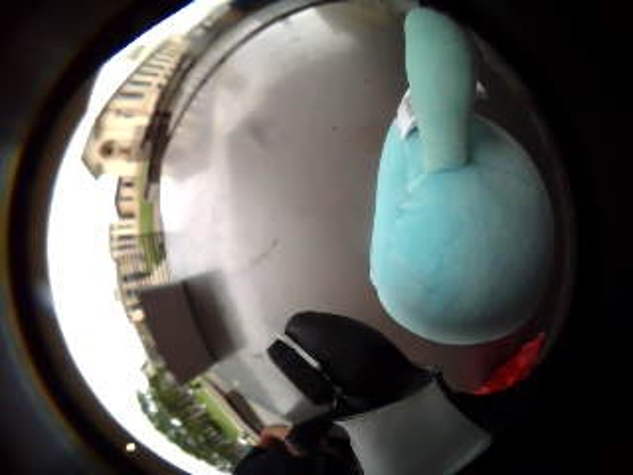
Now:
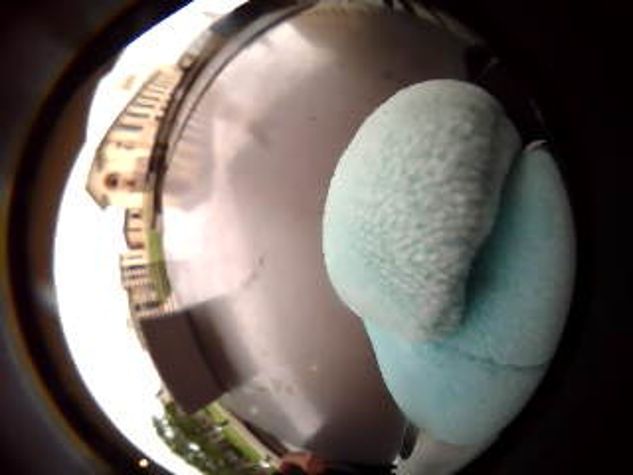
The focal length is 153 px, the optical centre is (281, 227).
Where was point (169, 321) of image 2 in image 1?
[167, 291]
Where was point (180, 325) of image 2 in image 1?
[178, 294]
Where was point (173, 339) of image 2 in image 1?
[168, 309]
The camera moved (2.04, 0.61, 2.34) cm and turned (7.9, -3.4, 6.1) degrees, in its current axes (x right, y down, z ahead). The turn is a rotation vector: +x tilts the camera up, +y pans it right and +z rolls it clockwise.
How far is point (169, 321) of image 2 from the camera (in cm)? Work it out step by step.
Same point in image 1: (167, 291)
Lens distortion: too large to triangulate
Depth by eye ~ 32.4 cm
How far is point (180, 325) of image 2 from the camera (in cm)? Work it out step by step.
Same point in image 1: (178, 294)
Lens distortion: too large to triangulate
Depth by eye ~ 34.3 cm
